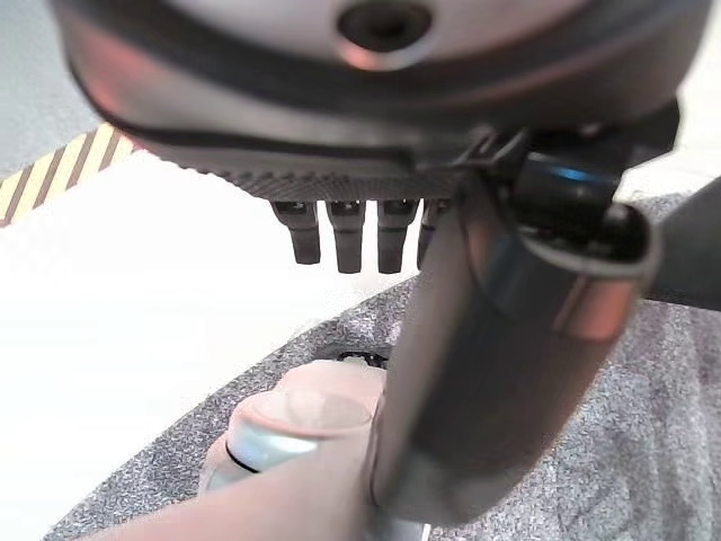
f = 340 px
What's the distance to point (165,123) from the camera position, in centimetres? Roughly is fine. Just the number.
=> 7
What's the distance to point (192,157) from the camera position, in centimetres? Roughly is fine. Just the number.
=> 7
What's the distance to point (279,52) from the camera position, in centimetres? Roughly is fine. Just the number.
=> 6
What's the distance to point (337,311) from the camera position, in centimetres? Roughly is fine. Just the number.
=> 50
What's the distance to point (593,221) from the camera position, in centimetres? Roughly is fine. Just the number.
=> 6
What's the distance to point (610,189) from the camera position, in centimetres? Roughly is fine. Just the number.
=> 6
